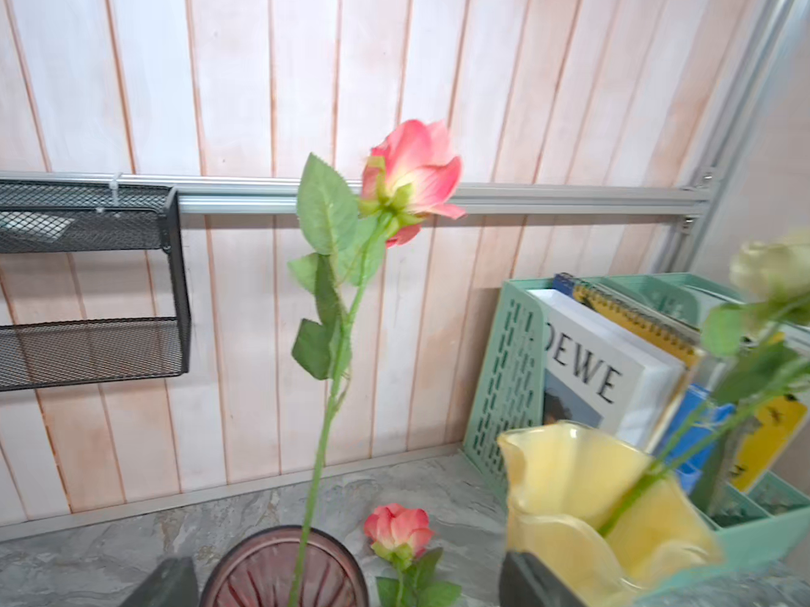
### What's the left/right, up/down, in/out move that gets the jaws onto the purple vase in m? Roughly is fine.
0.06 m to the left; 0.16 m down; 0.10 m forward

